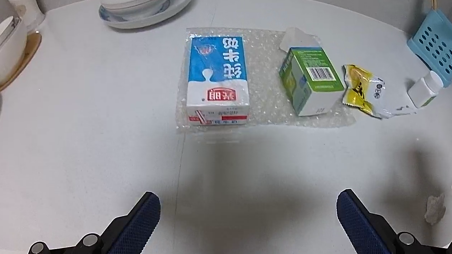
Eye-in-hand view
Find the depth of the green box seen at <312, 80>. (in centimeters)
Answer:
23.1 cm
Estimate the camera's range to the yellow wrapper seen at <362, 89>. (in centimeters)
Answer:
30.3 cm
The blue milk carton seen at <218, 80> — how wide is it in reality (centimeters)?
Answer:
6.3 cm
Range to the white counter seen at <106, 132> (centimeters)?
Answer:
23.6 cm
